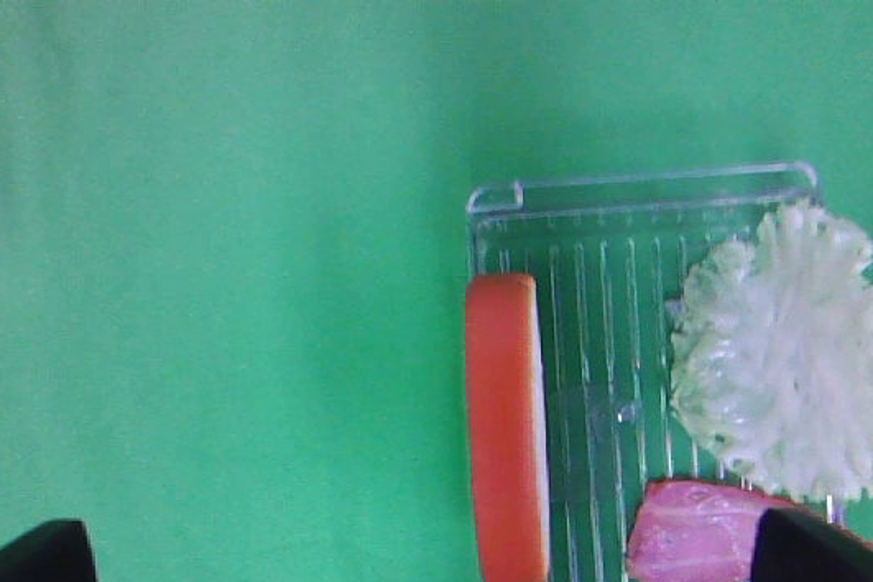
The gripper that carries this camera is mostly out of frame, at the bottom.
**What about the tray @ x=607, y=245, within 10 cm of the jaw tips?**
no

